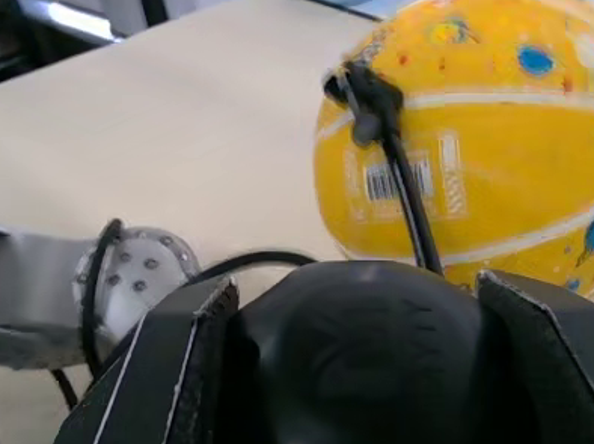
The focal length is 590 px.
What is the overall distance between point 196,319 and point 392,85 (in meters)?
0.19

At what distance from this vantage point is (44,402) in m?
0.32

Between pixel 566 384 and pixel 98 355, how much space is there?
22.4 centimetres

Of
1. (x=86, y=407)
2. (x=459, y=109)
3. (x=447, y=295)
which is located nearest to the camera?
(x=86, y=407)

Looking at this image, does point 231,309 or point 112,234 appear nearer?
point 231,309

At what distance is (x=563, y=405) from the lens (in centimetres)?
6.8

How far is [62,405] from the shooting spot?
0.32 m

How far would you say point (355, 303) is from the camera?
83 millimetres

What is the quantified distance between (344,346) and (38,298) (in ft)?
0.72

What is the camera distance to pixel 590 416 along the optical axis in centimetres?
6.2

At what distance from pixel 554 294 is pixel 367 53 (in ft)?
0.70

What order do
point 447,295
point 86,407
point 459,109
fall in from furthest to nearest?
point 459,109
point 447,295
point 86,407

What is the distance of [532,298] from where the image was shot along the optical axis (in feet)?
0.26

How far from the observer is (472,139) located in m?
0.23

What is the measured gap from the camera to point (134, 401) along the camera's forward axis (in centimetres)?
6.3

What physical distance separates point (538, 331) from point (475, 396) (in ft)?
0.04

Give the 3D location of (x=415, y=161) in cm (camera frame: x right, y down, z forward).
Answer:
(4.7, -2.4, 23.8)

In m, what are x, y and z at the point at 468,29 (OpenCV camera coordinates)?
(0.071, -0.079, 0.247)

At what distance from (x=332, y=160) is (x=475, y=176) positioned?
2.72 inches

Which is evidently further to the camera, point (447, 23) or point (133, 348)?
point (447, 23)

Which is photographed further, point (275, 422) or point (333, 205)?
point (333, 205)

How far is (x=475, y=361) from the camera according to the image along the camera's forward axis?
0.08 meters

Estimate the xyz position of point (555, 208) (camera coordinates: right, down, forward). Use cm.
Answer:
(10.2, -0.5, 23.3)
